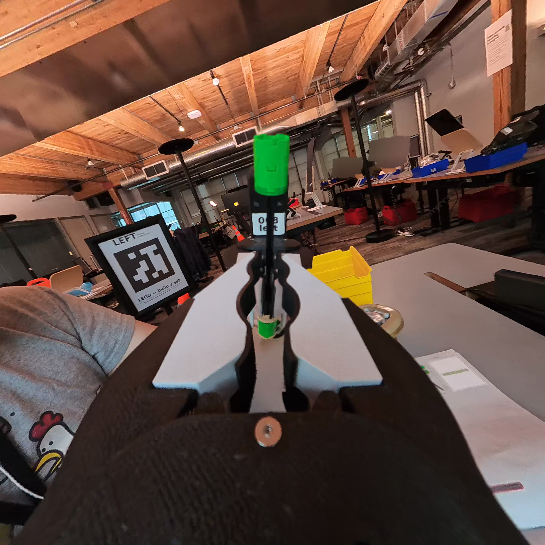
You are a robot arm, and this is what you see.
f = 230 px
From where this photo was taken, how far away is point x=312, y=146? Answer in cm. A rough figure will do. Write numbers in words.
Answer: One hundred ninety-five centimetres
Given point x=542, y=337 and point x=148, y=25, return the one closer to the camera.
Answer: Point x=542, y=337
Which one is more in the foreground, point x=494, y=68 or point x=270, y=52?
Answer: Point x=494, y=68
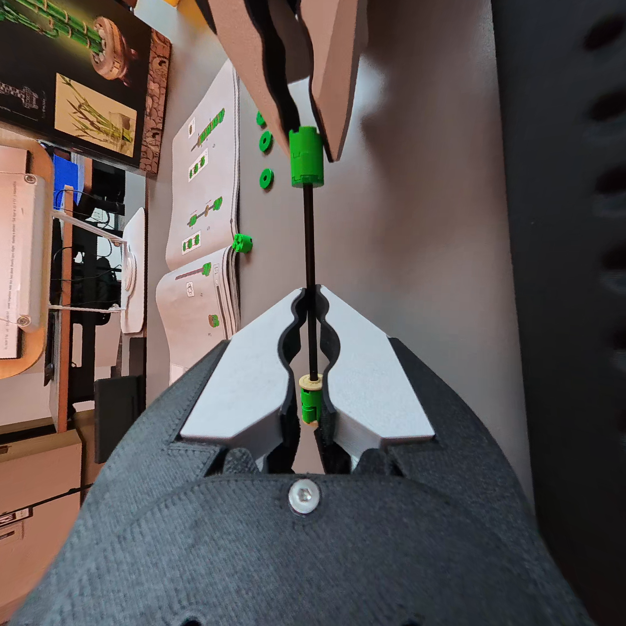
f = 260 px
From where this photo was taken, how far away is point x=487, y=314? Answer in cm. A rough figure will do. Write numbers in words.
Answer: Eleven centimetres
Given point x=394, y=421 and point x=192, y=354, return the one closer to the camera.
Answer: Point x=394, y=421
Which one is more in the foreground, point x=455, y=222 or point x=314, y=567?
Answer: Point x=314, y=567
